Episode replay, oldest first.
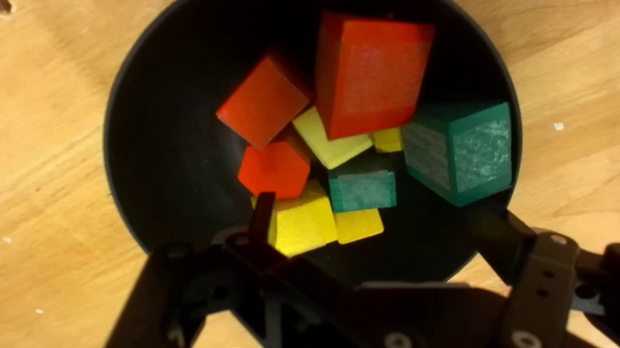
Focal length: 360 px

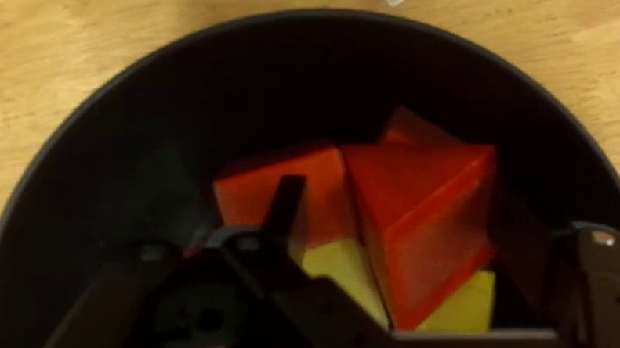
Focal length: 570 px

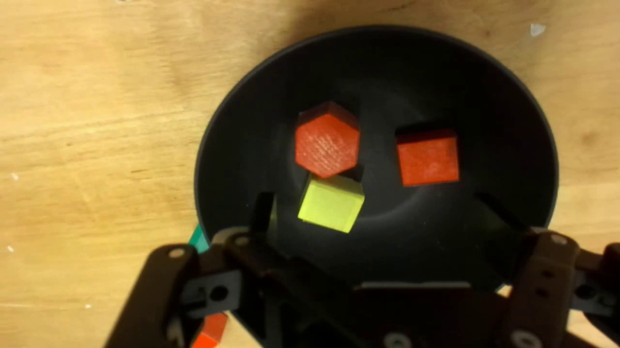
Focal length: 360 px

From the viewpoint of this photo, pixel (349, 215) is 214 millimeters away.
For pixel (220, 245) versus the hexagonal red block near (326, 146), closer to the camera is pixel (220, 245).
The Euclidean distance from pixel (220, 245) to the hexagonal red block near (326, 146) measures 98 millimeters.
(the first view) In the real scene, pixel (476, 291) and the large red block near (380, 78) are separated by 82 millimeters, point to point.
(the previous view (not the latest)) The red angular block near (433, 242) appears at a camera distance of 154 millimeters.
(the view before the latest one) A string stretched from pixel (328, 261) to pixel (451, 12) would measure 101 millimeters.
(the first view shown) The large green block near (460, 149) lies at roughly 138 millimeters from the camera.
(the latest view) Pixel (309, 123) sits 190 millimeters from the camera.
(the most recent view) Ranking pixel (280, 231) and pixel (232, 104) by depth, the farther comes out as pixel (280, 231).
